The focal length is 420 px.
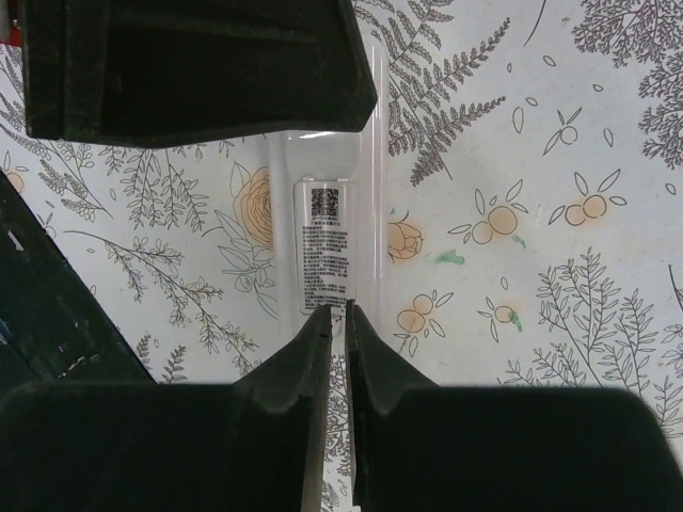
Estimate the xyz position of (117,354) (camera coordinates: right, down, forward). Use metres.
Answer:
(-0.124, 0.052, 0.230)

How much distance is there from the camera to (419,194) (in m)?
0.181

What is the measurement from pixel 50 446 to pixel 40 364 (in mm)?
263

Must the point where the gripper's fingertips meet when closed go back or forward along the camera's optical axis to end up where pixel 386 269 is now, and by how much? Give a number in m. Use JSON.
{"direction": "forward", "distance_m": 0.043}

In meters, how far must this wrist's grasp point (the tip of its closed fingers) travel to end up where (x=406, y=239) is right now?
0.056

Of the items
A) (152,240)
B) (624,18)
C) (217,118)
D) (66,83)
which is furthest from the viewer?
(152,240)

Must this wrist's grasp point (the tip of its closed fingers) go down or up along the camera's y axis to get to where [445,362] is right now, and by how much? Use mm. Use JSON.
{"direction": "down", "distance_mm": 29}

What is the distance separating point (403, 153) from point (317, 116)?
0.242 feet

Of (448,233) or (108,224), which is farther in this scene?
(108,224)

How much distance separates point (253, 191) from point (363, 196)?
0.053m

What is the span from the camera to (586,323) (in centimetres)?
18.5

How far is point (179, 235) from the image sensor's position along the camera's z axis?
0.667 feet

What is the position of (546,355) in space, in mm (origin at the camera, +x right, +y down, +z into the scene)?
(94, 44, 191)

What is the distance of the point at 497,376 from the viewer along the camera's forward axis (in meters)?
0.197

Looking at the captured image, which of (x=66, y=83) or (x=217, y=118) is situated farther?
(x=217, y=118)

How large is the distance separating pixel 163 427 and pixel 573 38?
18.8 centimetres

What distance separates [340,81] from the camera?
4.24 inches

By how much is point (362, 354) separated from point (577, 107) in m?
0.138

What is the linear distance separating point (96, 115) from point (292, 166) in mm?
107

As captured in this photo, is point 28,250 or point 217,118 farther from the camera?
point 28,250

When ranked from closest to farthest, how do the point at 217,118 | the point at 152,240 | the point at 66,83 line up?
the point at 66,83 → the point at 217,118 → the point at 152,240

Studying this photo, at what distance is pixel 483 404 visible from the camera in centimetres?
3.3

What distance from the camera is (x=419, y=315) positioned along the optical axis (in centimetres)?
19.5

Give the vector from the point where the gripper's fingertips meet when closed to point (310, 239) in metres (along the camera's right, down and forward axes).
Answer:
(-0.011, -0.028, 0.019)

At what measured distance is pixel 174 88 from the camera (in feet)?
0.285

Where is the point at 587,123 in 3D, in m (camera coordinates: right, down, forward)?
(0.097, -0.054, 0.164)

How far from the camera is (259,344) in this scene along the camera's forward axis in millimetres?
212
